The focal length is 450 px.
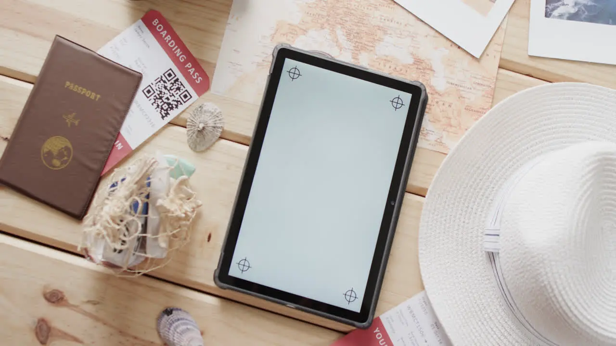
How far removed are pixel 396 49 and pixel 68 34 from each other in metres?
0.46

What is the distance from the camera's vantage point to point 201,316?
0.61 m

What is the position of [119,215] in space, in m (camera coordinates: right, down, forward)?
(-0.21, 0.05, 0.49)

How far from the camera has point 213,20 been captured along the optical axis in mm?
640

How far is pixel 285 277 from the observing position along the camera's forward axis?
1.93 feet

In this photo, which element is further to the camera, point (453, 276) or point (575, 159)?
point (453, 276)

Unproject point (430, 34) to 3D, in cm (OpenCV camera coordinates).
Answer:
(18, -20, 65)

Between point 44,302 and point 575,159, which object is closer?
point 575,159

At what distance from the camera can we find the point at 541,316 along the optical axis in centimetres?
52

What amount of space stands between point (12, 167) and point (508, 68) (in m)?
0.71

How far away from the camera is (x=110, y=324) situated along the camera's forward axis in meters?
0.60

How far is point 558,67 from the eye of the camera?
0.65 meters

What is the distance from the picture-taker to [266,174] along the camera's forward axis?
59 cm

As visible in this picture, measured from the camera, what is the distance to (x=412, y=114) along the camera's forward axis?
593 mm

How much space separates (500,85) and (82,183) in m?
0.60

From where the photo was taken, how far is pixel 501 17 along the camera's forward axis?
2.13ft

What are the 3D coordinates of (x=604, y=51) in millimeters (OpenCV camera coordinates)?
(429, -177, 649)

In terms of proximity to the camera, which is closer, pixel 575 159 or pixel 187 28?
pixel 575 159

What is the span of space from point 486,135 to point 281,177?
281 millimetres

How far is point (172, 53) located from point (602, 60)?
618 mm

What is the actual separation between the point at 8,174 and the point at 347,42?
0.50 metres
